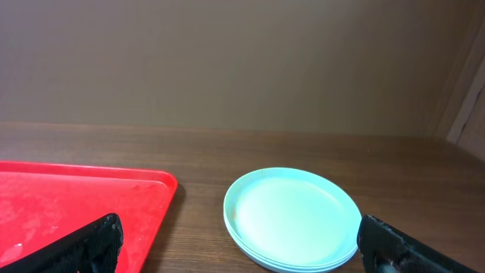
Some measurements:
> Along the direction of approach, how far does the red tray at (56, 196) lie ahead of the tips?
Around 0.229 m
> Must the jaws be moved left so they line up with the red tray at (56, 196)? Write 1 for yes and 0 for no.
1
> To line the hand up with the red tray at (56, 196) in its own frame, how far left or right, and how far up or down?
0.285 m left and 0.170 m down
